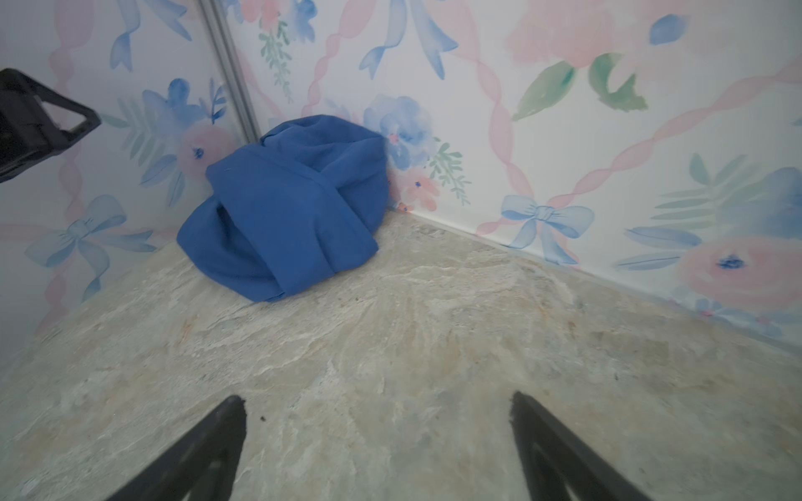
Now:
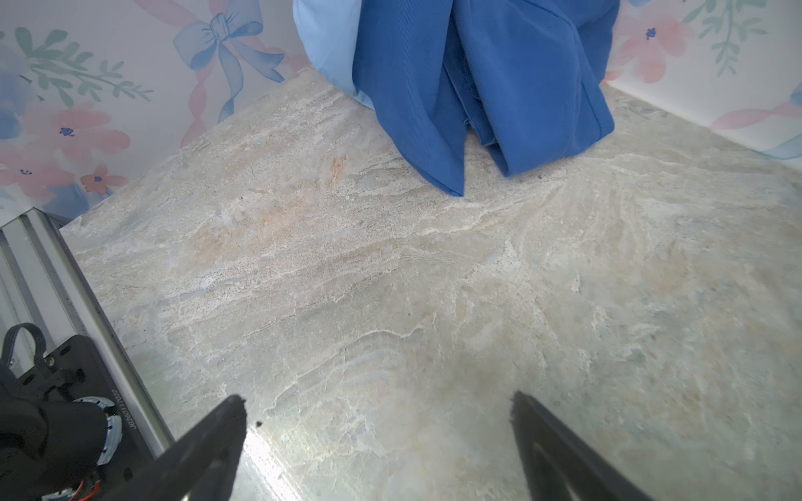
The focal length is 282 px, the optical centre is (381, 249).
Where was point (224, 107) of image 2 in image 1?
[88, 287]
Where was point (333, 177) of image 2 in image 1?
[182, 338]
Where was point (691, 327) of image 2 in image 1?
[463, 399]
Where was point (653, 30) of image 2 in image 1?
[418, 183]
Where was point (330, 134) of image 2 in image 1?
[184, 297]
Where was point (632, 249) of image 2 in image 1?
[422, 344]
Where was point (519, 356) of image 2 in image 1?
[333, 470]
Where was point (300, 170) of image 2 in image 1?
[151, 338]
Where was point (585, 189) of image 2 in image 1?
[390, 301]
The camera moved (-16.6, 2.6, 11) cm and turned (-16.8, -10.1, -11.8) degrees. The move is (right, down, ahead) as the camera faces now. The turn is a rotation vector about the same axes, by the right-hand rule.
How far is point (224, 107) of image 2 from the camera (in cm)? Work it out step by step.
Same point in image 1: (88, 287)
Lens distortion: small, but non-square pixels can throw off triangulation
Depth ≈ 48.7 cm
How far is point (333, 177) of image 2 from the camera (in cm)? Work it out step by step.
Same point in image 1: (182, 338)
Lens distortion: small
With the camera's turn undone = (182, 338) rotated by (16.8, 10.1, 11.8) degrees = (249, 216)
Shift in x = 249 - 333 = -84 px
Pixels from centre = 249 - 381 = -132 px
Depth = (focal length * move right - pixels from centre * move ahead) / shift = (282 * (-16.6) - (-132) * 11) / (-84) = (-4681.2 - (-1452)) / (-84) = -3229.2 / (-84) = 38.4 cm
